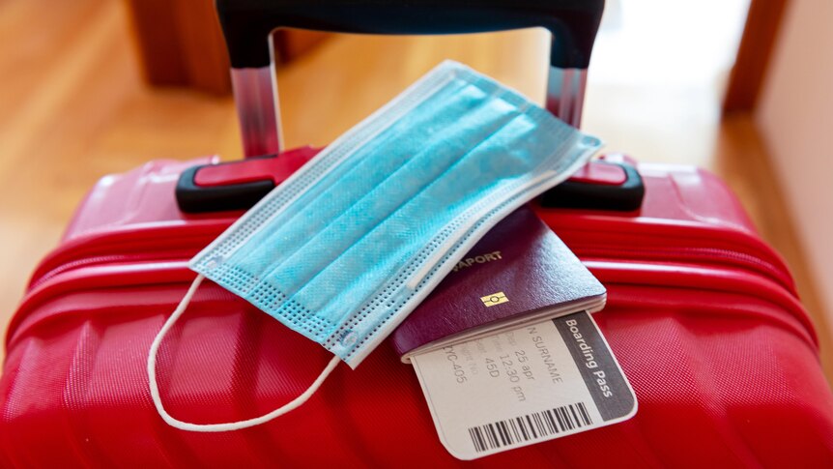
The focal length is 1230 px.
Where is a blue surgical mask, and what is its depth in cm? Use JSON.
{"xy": [388, 209], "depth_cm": 56.8}
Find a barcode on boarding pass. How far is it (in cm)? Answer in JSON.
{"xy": [530, 426], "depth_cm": 49.9}
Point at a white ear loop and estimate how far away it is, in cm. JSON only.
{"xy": [227, 425], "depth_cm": 50.8}
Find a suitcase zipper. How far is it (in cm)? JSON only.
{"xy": [603, 272], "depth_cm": 55.8}
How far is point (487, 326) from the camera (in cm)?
51.8
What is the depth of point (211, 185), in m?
0.60
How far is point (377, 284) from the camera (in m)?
0.53
